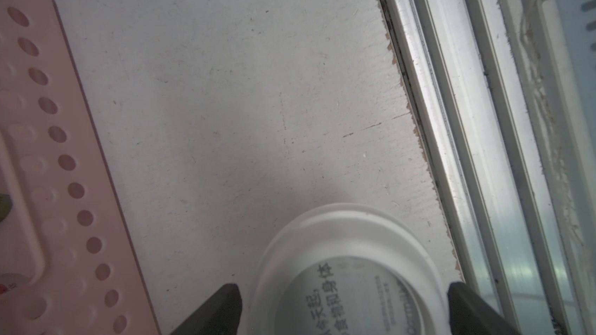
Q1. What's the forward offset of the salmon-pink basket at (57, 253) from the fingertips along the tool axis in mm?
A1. 16

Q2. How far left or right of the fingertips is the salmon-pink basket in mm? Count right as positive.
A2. -128

